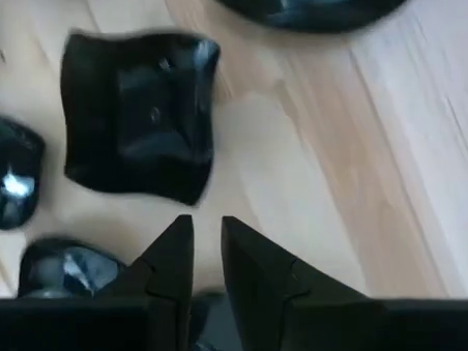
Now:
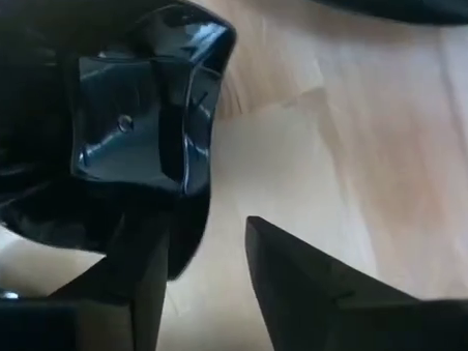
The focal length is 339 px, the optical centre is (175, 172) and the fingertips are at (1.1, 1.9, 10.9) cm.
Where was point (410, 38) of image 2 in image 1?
[327, 43]
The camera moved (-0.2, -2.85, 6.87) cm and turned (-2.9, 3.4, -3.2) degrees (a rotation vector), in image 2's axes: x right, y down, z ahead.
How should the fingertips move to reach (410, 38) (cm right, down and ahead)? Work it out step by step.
Match in image 1: (327, 43)
Lens distortion: small
With the camera's turn undone = (327, 43) rotated by (2.9, -3.4, 3.2) degrees = (314, 35)
Disparity in x = 314 - 410 = -96 px
Pixels from centre = 314 - 175 = 139 px
Depth = (focal length * move right - pixels from centre * move ahead) / disparity = (339 * (-0.2) - 139 * 6.87) / (-96) = (-67.8 - 954.93) / (-96) = -1022.73 / (-96) = 10.7 cm
Right of the camera: about 7.6 cm
Down from the camera: about -4.2 cm
Offset = (right, down, depth) - fingertips = (7.6, -4.2, 10.7) - (1.1, 1.9, 10.9) = (6.5, -6.1, -0.2) cm
Is that point where the fingertips would close? no
